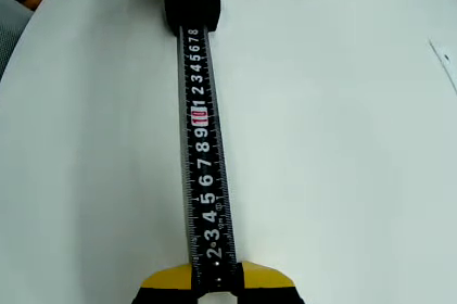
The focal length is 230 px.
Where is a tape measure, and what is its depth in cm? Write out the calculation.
Pixel: (206, 188)
Edges: (184, 161), (224, 157)
Apparent size = √((224 - 184)² + (161 - 157)²) = 40 px
True size ≈ 2.3 cm
Depth = focal length · true size / apparent size = 230 · 2.3 / 40 = 13.2 cm
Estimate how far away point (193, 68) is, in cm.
14.8
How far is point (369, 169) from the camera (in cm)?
13.7
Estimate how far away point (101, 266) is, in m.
0.123
